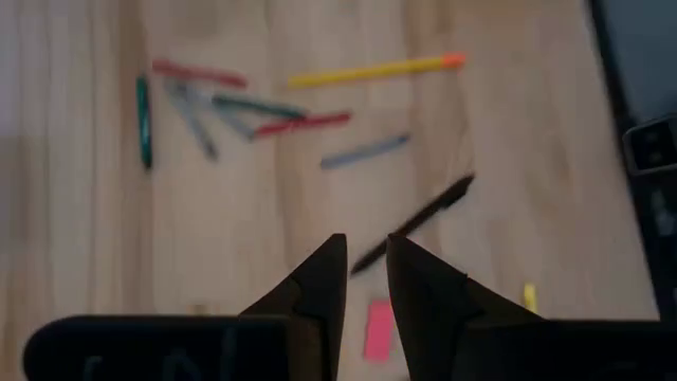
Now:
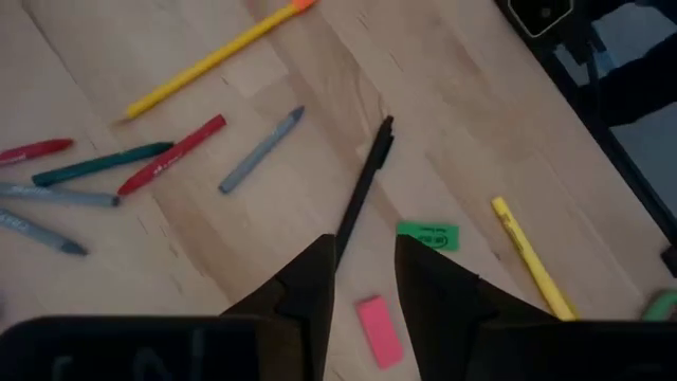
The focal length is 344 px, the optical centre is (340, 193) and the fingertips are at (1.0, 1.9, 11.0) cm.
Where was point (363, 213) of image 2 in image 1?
[412, 235]
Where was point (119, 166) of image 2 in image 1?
[264, 113]
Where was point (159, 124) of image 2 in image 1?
[304, 98]
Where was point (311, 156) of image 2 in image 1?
[396, 174]
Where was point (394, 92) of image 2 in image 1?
[486, 161]
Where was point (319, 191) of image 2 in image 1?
[389, 202]
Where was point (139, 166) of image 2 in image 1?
[276, 120]
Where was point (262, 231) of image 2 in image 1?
[334, 209]
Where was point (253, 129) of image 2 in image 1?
[366, 133]
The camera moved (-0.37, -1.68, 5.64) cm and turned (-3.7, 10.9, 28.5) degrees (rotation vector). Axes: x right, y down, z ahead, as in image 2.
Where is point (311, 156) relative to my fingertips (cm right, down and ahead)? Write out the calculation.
Same point in image 1: (396, 174)
Lens distortion: small
Corrected for the turn = (396, 174) rotated by (3.7, -10.9, -28.5) degrees = (312, 144)
Parallax in y = 144 − 156 = -12 px
Pixels from centre = 144 − 193 = -49 px
Depth = (focal length × move down − pixels from centre × move ahead) / parallax = (344 × (-1.68) − (-49) × 5.64) / (-12) = (-577.92 − (-276.36)) / (-12) = -301.56 / (-12) = 25.1 cm
Right of the camera = (x − centre x) × depth / focal length = (311 − 340) × 25.1 / 344 = -2.1 cm
Down from the camera = (y − centre y) × depth / focal length = (156 − 193) × 25.1 / 344 = -2.7 cm
From the fingertips = (right, down, depth) − fingertips = (-2.1, -2.7, 25.1) − (1.0, 1.9, 11.0) = (-3.1, -4.6, 14.1) cm
Is that point where the fingertips would close? no
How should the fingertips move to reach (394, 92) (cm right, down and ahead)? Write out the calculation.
Same point in image 1: (486, 161)
Lens distortion: small
Corrected for the turn = (486, 161) rotated by (3.7, -10.9, -28.5) degrees = (381, 94)
Parallax in x = 381 − 394 = -13 px
Pixels from centre = 381 − 340 = 41 px
Depth = (focal length × move right − pixels from centre × move ahead) / parallax = (344 × (-0.37) − 41 × 5.64) / (-13) = (-127.28 − 231.24) / (-13) = -358.52 / (-13) = 27.6 cm
Right of the camera = (x − centre x) × depth / focal length = (394 − 340) × 27.6 / 344 = 4.3 cm
Down from the camera = (y − centre y) × depth / focal length = (92 − 193) × 27.6 / 344 = -8.1 cm
From the fingertips = (right, down, depth) − fingertips = (4.3, -8.1, 27.6) − (1.0, 1.9, 11.0) = (3.3, -10.0, 16.6) cm
Is that point where the fingertips would close? no
